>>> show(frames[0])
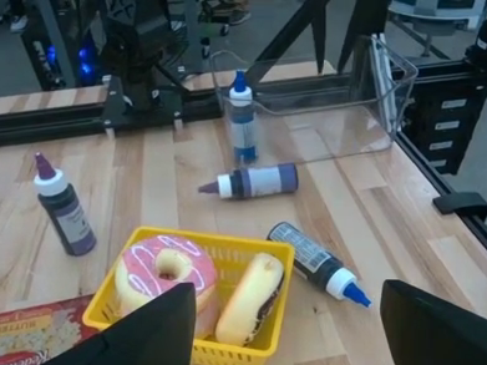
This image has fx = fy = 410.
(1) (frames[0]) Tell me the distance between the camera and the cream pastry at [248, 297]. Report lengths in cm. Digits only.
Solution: 30.0
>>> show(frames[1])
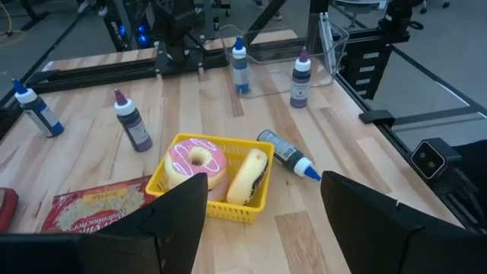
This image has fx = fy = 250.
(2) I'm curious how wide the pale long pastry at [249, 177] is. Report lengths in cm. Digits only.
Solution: 3.0
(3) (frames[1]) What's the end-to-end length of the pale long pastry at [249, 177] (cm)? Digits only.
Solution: 7.4
